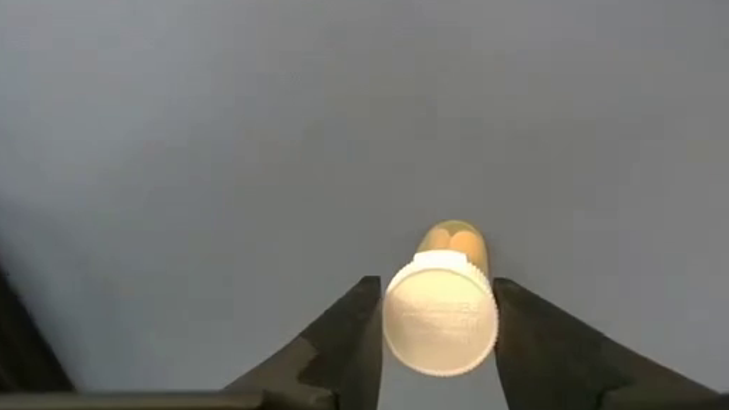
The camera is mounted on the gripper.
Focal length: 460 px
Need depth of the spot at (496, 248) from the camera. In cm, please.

About 16 centimetres

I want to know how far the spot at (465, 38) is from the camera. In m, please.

About 0.15 metres

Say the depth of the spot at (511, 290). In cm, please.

About 9 centimetres

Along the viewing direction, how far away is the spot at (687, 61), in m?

About 0.14 metres

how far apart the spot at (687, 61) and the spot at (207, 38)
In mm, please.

About 162 millimetres

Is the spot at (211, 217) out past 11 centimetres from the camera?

Yes

